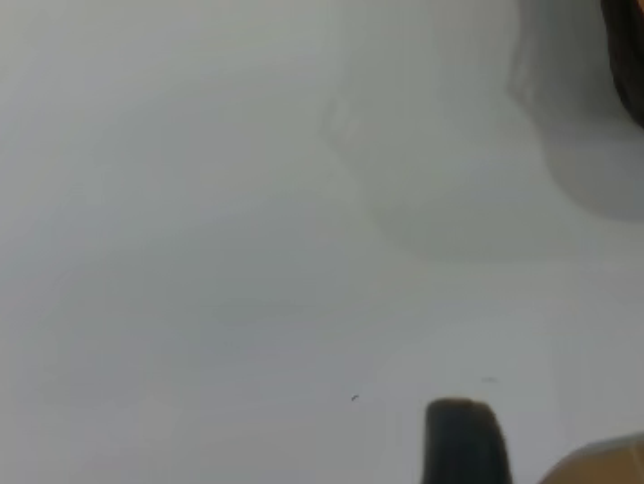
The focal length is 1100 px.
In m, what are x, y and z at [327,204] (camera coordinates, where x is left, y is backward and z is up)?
(-0.003, -0.526, 0.018)

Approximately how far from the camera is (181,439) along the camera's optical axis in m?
0.483

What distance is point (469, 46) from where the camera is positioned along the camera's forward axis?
56.0 centimetres

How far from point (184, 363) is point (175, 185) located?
0.089m

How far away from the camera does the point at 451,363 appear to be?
49.6cm

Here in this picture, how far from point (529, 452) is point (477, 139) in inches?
6.04

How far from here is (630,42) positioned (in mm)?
461

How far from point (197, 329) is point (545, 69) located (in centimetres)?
21.7

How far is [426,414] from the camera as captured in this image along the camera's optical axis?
0.486 m

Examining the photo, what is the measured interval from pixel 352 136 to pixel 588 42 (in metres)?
0.132

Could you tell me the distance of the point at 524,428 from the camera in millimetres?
485

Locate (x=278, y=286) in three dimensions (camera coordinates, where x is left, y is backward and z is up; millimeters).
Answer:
(20, -510, -20)

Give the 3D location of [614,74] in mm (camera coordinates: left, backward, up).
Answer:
(-142, -537, 81)

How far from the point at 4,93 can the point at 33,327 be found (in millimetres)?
125

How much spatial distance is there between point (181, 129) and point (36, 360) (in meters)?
0.131

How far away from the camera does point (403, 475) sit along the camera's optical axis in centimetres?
47.7

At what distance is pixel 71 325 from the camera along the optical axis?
503 mm

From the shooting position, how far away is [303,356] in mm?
498
